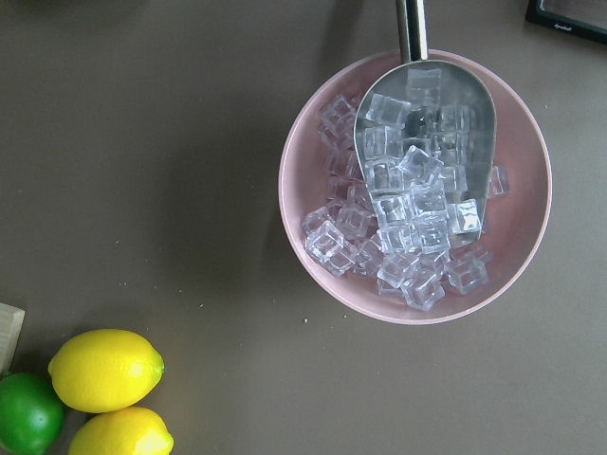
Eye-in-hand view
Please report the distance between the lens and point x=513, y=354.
41.7 cm, roughly.

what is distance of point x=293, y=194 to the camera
It's about 33.9 cm away.

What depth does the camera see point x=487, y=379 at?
About 41.6 cm from the camera.

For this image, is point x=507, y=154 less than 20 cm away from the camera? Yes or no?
No.

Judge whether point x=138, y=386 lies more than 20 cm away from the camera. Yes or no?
Yes.

